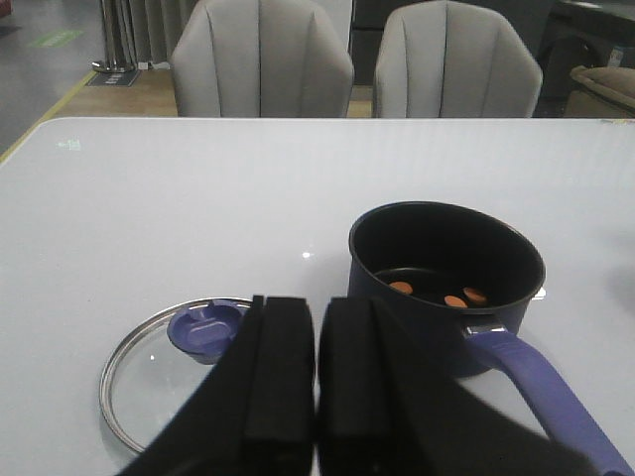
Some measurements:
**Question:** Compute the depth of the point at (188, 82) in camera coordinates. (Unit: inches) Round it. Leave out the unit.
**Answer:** 49

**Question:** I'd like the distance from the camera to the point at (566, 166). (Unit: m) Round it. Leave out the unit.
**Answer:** 0.83

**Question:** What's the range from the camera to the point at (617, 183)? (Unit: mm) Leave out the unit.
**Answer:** 777

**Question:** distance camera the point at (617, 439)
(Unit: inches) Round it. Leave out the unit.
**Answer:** 15

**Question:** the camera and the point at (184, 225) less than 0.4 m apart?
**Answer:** No.

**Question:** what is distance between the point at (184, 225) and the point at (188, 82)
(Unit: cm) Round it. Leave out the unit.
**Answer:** 75

